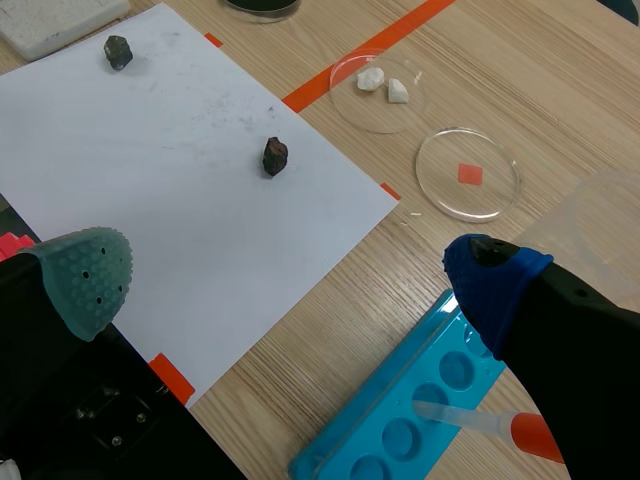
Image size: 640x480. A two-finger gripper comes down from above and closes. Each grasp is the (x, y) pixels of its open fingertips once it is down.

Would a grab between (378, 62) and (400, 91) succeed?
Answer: No

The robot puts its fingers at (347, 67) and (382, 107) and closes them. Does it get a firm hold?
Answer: Yes

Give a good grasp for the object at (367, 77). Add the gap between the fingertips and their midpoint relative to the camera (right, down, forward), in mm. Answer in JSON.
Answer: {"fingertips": [[356, 70], [382, 100]], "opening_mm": 41, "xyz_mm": [40, -140, 358]}

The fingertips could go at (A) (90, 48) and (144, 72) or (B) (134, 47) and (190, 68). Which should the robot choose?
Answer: A

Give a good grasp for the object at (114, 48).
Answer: [[96, 65], [145, 51]]

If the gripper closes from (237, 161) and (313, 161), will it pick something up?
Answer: Yes

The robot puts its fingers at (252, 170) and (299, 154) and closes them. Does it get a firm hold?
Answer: Yes

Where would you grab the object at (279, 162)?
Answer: [[252, 154], [298, 169]]

